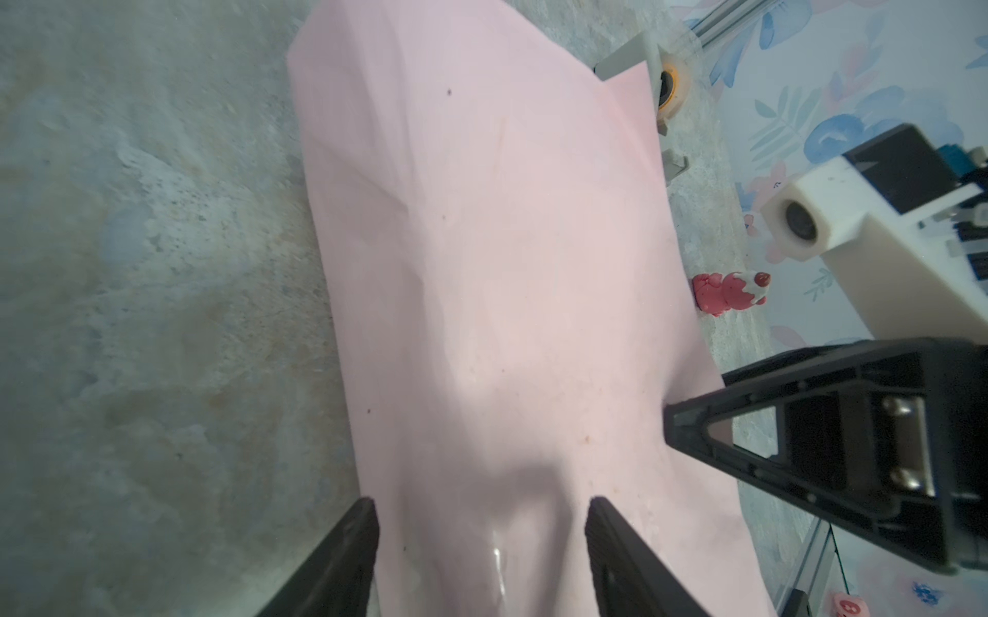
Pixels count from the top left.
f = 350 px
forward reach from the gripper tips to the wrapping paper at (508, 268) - 2.8 cm
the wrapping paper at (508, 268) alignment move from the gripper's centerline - Right: 0.6 cm, up: 5.5 cm
